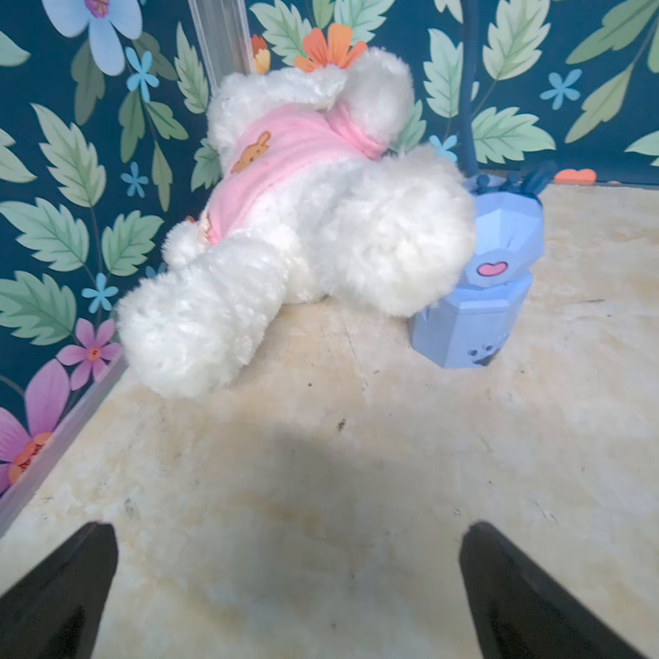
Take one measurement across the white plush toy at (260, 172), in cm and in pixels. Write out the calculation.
Actual size ≈ 18.6 cm
Edge pixels: (225, 79), (308, 301)
Size in pixels = sqrt((308 - 225)^2 + (301 - 79)^2) = 237 px
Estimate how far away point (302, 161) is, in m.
0.23
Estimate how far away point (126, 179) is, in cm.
33.6
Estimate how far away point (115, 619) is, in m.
0.08
